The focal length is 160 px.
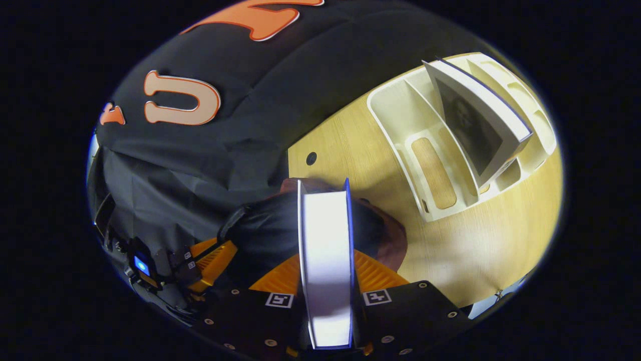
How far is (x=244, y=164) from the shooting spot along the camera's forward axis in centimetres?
66.9

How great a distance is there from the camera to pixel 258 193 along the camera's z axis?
68.0cm

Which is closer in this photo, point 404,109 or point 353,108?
point 404,109

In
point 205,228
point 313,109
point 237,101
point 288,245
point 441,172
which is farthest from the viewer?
point 205,228

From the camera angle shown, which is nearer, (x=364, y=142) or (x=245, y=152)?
(x=364, y=142)

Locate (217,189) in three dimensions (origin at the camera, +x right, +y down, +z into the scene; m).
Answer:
(-0.479, 0.023, 0.631)

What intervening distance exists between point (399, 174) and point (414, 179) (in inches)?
1.91

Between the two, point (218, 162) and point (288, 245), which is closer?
point (288, 245)

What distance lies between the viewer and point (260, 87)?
12.87 inches

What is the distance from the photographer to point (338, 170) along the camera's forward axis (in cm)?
49.5

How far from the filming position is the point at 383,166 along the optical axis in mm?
390

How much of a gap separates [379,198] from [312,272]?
323mm

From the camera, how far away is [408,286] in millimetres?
63

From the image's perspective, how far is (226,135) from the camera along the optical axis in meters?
0.519

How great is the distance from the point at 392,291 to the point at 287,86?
480mm

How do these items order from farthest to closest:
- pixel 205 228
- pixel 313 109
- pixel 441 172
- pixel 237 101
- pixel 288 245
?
pixel 205 228 > pixel 313 109 > pixel 237 101 > pixel 441 172 > pixel 288 245

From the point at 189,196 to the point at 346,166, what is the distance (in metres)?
0.698

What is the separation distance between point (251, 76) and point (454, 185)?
539mm

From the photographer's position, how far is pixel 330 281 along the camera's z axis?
0.095m

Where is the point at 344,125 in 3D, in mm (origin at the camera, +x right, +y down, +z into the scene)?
(80, -231, 513)

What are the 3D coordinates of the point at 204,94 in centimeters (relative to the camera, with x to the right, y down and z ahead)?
(-30.8, -27.0, 26.9)

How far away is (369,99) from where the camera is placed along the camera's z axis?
22.1cm
